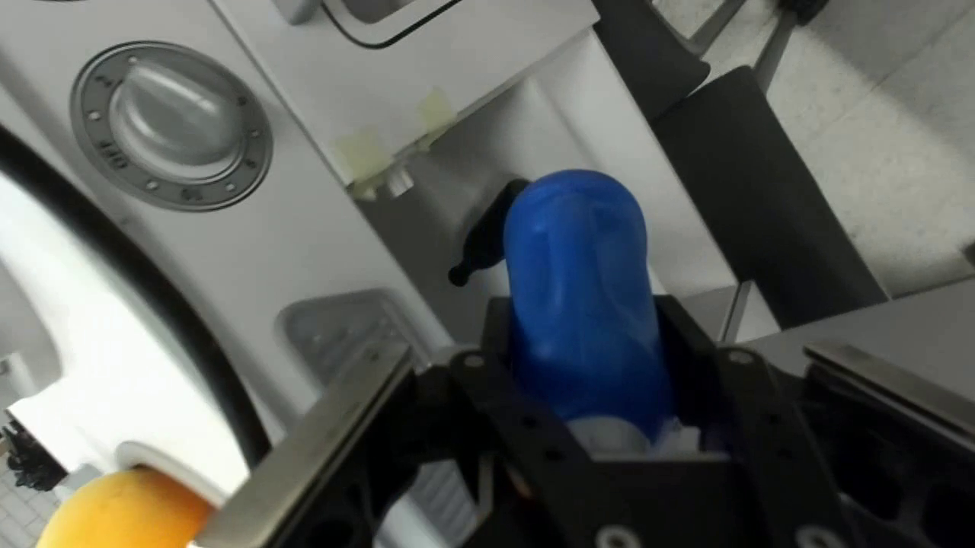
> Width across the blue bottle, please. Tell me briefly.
The span of the blue bottle from edge to edge is 0.039 m.
